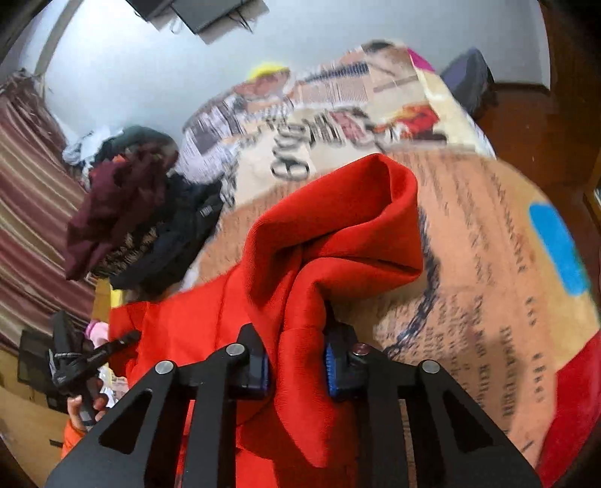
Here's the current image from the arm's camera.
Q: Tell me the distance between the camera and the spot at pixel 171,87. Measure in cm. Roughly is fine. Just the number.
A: 101
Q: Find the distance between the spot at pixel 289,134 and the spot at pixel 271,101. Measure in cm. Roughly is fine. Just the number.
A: 28
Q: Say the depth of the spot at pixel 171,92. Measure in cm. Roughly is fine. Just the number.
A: 104
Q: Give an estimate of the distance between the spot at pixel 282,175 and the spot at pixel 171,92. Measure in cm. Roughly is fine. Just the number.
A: 138
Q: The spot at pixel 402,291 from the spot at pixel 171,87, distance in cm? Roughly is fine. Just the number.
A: 157
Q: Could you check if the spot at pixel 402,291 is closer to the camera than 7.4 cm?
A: no
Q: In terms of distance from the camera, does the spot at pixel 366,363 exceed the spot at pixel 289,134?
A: no
